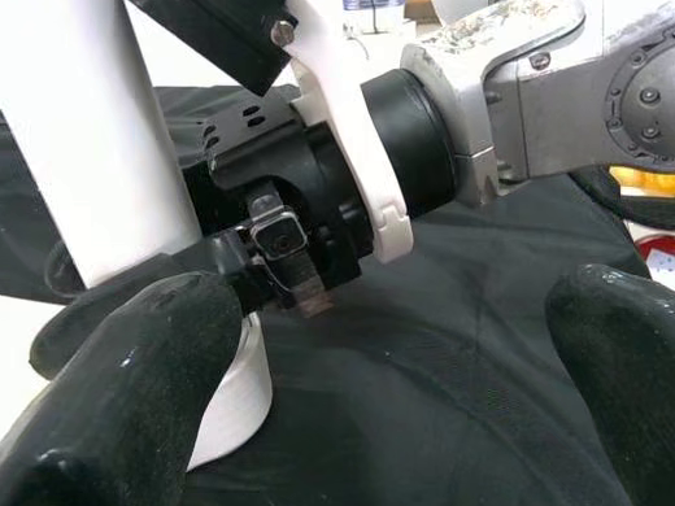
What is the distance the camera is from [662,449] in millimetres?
66

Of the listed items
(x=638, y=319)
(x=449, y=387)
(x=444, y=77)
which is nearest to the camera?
(x=638, y=319)

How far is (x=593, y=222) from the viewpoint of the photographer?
0.292 metres

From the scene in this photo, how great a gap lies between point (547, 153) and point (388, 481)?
0.376ft

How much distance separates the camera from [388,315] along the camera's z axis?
0.242 m

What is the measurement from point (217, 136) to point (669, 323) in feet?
0.388

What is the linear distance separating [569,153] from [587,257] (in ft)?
0.432

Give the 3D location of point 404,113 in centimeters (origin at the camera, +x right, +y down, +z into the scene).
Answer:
(1.8, -3.9, 14.7)

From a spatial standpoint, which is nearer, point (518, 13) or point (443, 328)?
point (518, 13)

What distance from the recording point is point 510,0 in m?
0.147

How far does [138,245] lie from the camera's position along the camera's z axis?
5.63 inches

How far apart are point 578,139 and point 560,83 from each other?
0.018 m

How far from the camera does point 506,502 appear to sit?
0.532 ft

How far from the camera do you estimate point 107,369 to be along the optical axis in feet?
0.214

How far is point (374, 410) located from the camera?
19.7cm

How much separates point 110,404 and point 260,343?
11.8cm

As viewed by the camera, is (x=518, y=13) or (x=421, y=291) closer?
(x=518, y=13)

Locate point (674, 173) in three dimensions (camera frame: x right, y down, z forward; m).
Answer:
(0.097, -0.023, 0.151)

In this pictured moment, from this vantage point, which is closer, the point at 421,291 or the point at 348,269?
the point at 348,269

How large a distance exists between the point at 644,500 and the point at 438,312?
0.553 ft

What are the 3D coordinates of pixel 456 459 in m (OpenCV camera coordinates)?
(0.040, 0.070, 0.176)

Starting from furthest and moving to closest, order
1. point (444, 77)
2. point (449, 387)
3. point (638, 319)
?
point (449, 387) → point (444, 77) → point (638, 319)

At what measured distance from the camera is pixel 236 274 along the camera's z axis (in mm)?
136
